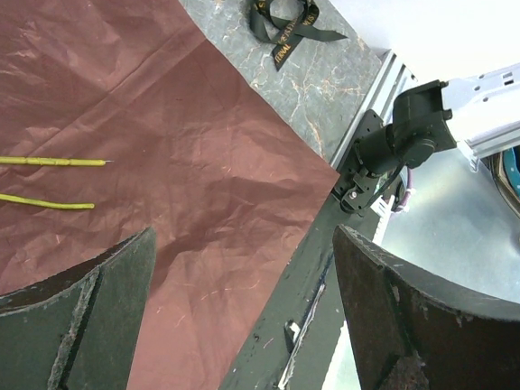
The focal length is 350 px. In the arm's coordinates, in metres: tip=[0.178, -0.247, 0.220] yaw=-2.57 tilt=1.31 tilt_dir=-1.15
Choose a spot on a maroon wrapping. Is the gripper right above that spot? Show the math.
Maroon wrapping: at (81, 66)
Going straight down, the gripper lands at: (131, 289)
Offset right in the picture ≈ -0.077 m
Offset up in the picture ≈ 0.215 m
Picture right, in the arm's axes = (cos(yaw), sin(yaw)) = (cos(-2.57), sin(-2.57)) = (-0.841, -0.541)
Picture up, in the arm's axes = (-sin(yaw), cos(yaw)) = (0.541, -0.841)
Move = offset right * picture right + offset up * picture up = -0.077 * (-0.841, -0.541) + 0.215 * (0.541, -0.841) = (0.181, -0.139) m
Target = tip + move = (0.178, -0.247) + (0.181, -0.139) = (0.359, -0.386) m
Distance to move = sqrt(0.181^2 + (-0.139)^2) = 0.228 m
Lined up (within 0.02 m)? 0.228 >= 0.02, so no
